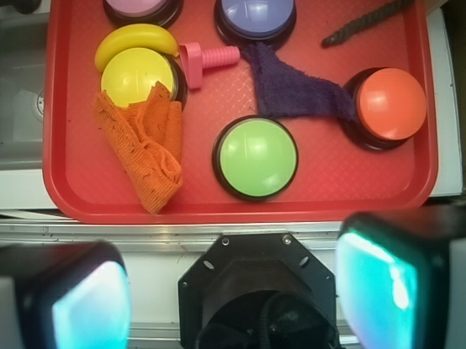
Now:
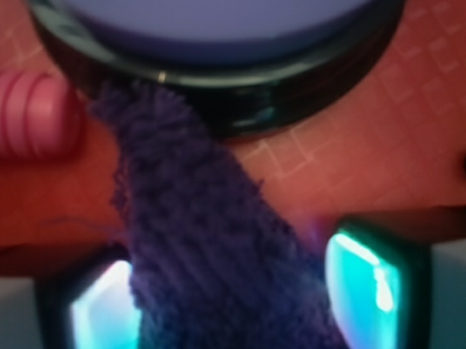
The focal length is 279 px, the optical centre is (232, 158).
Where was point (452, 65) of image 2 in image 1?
[314, 24]
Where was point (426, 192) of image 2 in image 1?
[314, 53]
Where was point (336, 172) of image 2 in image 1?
[292, 54]
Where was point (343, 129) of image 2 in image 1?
[292, 45]
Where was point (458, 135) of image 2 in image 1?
[319, 39]
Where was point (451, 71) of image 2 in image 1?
[314, 25]
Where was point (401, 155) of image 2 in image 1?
[306, 47]
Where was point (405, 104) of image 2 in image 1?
[304, 36]
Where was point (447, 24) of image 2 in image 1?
[311, 14]
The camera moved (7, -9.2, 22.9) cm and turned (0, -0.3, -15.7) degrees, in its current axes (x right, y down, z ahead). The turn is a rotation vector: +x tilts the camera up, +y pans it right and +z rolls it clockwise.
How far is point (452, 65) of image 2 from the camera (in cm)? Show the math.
In image 1: (314, 24)
Lens distortion: too large to triangulate
Depth by eye ≈ 6.8 cm
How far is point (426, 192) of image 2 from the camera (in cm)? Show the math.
In image 1: (314, 53)
Lens distortion: too large to triangulate
Depth by eye ≈ 6.5 cm
